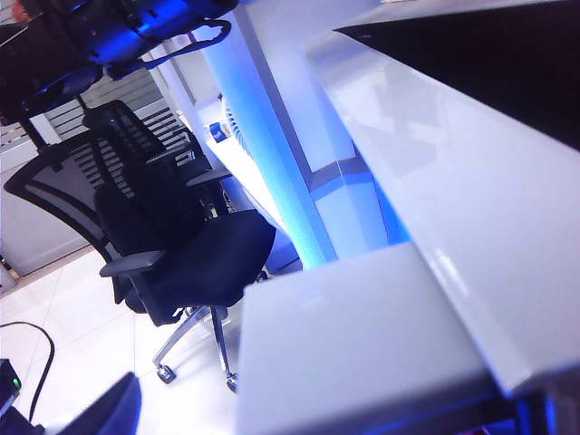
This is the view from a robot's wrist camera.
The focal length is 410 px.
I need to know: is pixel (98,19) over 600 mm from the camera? No.
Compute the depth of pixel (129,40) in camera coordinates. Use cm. 27.8 cm.
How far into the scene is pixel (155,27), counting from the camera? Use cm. 26.9 cm.
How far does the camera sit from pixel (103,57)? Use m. 0.289 m.
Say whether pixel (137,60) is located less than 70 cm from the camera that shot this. Yes.
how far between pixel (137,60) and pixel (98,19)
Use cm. 3.4 cm.
